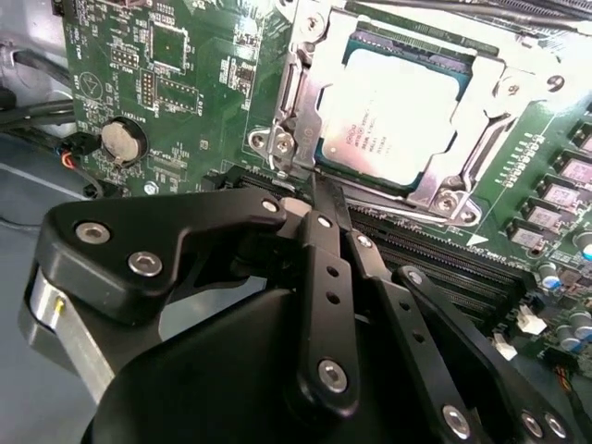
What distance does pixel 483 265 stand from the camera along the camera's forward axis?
6.33 inches

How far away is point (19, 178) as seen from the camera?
20.3 centimetres

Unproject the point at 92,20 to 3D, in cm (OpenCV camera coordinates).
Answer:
(-8.6, -8.4, 15.4)

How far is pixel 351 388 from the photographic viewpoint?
6.5 centimetres

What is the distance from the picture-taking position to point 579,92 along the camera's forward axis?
0.392ft

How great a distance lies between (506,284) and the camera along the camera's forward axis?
0.162 meters

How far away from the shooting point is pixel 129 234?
78mm

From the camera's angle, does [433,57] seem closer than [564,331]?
Yes

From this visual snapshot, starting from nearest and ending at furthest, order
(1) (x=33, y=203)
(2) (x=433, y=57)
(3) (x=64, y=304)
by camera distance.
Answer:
(3) (x=64, y=304) < (2) (x=433, y=57) < (1) (x=33, y=203)

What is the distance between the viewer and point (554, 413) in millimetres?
86

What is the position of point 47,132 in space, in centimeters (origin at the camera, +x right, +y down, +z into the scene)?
(-14.8, -5.2, 21.7)

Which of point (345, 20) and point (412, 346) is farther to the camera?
point (345, 20)

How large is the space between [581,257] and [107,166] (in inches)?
8.99

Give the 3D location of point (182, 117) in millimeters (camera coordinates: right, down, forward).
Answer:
(-51, -46, 167)

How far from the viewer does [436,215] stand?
0.156m

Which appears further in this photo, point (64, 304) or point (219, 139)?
point (219, 139)

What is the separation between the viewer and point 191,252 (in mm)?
93

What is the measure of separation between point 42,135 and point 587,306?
301mm

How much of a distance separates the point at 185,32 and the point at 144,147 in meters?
0.060

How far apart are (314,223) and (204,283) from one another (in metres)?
0.038

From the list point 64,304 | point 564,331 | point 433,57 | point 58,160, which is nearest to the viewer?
point 64,304

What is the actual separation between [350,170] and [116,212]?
0.314 feet

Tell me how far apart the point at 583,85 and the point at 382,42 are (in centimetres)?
6.7
